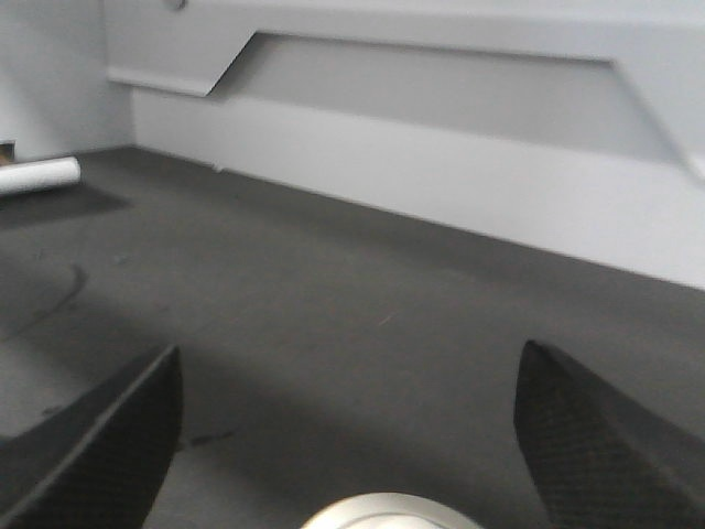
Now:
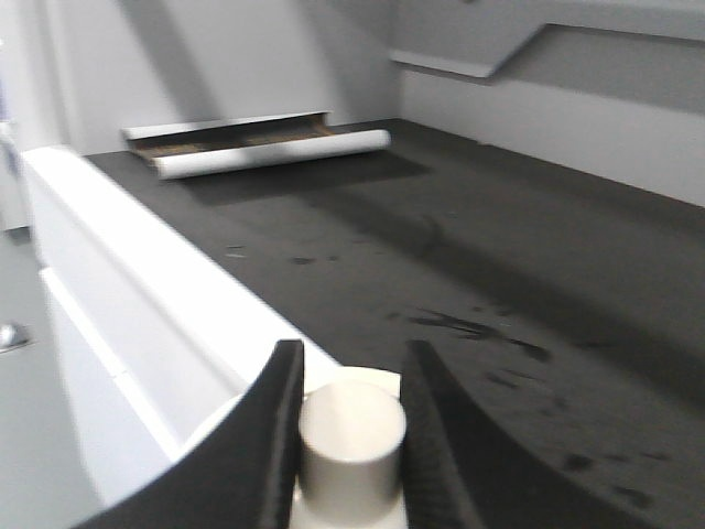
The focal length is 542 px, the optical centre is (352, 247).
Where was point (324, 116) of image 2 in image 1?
[13, 148]
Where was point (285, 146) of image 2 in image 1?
out of view
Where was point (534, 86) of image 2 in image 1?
[261, 104]
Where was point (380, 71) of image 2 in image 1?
[98, 92]
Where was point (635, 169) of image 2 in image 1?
[366, 189]
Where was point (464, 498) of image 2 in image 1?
on the gripper
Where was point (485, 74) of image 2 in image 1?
[206, 92]
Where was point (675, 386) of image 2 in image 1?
[291, 492]
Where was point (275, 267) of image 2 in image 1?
out of view
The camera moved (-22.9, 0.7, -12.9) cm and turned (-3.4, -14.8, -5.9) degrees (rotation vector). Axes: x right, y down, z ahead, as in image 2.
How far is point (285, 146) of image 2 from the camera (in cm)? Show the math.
Match in image 1: out of view, so can't triangulate
Estimated depth ≈ 88.1 cm
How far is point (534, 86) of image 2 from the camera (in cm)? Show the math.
Match in image 1: (261, 104)
Lens distortion: small
Corrected for the turn = (261, 104) rotated by (3.4, 14.8, 5.9) degrees = (418, 68)
Shift in x = 418 - 534 = -116 px
Pixels from centre = 418 - 352 = 66 px
Depth = (focal length · move right - pixels from centre · move ahead) / shift = (542 · (-22.9) - 66 · (-12.9)) / (-116) = (-12411.8 - (-851.4)) / (-116) = -11560.4 / (-116) = 99.7 cm
